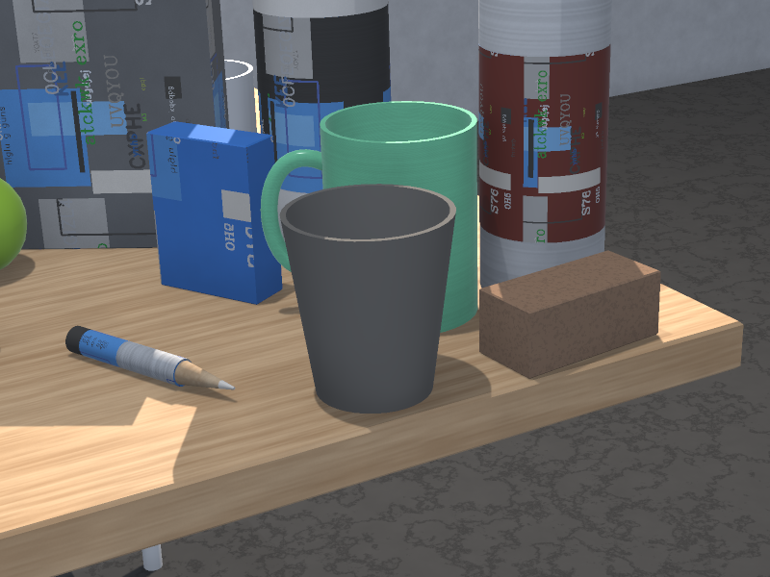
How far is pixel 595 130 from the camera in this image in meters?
0.81

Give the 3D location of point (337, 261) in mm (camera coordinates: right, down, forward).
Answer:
(-23, -13, 673)

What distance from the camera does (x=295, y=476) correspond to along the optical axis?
0.69 metres

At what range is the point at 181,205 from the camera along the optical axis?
85.4 cm

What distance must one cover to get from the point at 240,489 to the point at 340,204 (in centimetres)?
16.4

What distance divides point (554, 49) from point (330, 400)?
0.23m

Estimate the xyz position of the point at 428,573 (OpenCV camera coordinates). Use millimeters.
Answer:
(65, 421, 2078)

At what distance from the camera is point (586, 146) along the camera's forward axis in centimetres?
80.6

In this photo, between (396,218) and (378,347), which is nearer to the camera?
(378,347)

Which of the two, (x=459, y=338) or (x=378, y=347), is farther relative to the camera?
(x=459, y=338)

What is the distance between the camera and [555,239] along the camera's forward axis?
821mm

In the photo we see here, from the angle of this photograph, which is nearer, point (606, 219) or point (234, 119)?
point (234, 119)

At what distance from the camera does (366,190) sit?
0.74 metres

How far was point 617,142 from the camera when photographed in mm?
4112

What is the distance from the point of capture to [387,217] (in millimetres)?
747

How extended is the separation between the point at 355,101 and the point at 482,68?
0.12m

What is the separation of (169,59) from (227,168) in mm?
115
